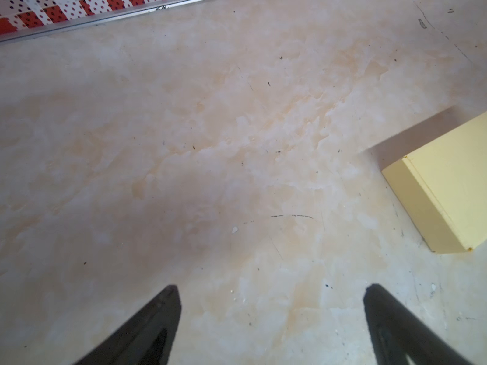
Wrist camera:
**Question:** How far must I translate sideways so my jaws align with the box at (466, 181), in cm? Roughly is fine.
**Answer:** For the box at (466, 181): 21 cm right.

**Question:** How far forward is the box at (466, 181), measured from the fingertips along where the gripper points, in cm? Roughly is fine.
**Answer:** Around 13 cm to go.

